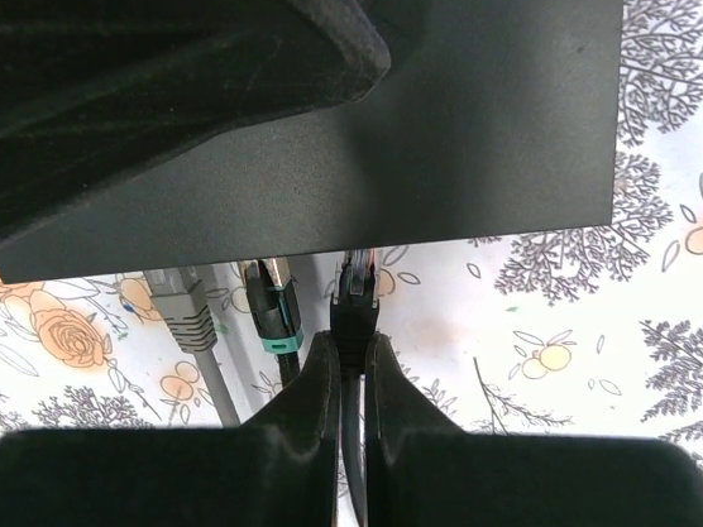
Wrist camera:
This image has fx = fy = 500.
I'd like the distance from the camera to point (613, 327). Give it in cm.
It's about 14.8 cm away.
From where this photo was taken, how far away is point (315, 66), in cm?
Approximately 7.0 cm.
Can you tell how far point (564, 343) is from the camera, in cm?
Maybe 15.3 cm.
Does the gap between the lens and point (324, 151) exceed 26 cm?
no
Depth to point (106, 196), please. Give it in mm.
Approximately 119 mm.
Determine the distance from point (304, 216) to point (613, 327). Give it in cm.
Close to 10.1 cm.
